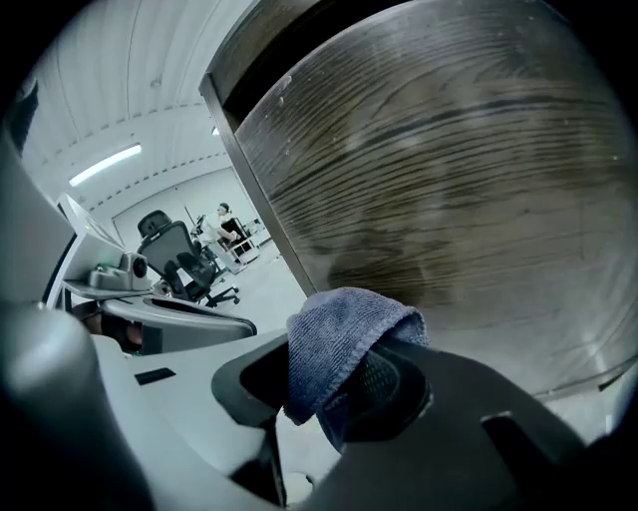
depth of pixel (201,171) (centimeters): 297.4
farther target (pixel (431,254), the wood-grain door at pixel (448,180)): pixel (431,254)
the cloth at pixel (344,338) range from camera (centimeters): 6.7
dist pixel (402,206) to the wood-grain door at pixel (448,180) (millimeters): 25
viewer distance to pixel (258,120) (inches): 3.0
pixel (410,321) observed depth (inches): 3.1
